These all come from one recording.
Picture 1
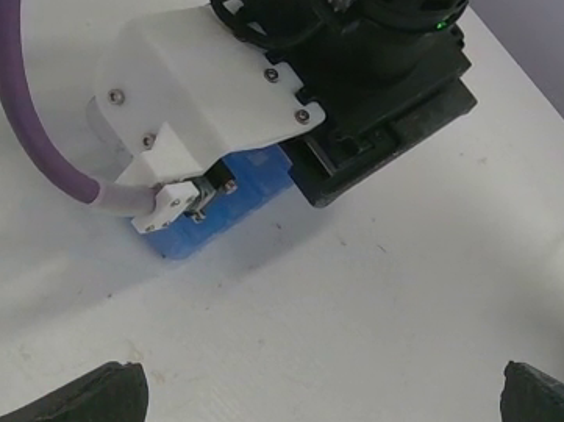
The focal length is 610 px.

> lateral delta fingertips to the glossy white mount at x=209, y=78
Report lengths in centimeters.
left by 4.0 centimetres
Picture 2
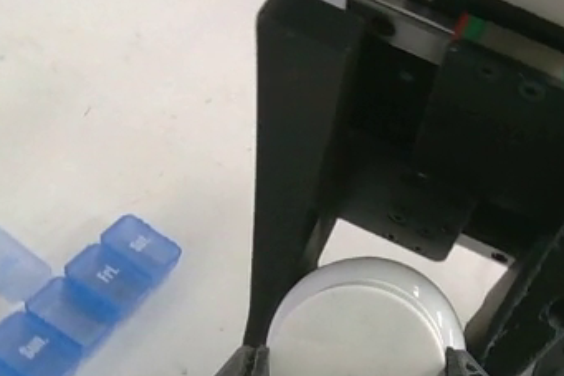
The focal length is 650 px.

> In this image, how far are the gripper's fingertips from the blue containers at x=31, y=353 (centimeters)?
21.5 centimetres
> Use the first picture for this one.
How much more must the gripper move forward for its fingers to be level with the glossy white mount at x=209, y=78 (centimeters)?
11.4 centimetres
